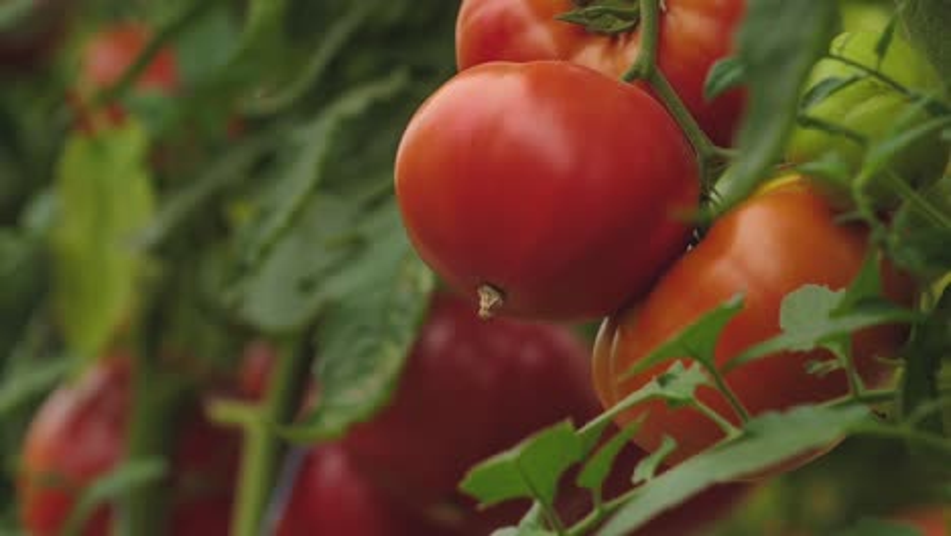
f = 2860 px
the green leaf at (100, 232) behind the tomato at (763, 279) (depth):
48.2cm
closer to viewer pixel (594, 281) vs pixel (476, 398):
pixel (594, 281)
pixel (476, 398) / the green leaf at (100, 232) distance:
20.7cm
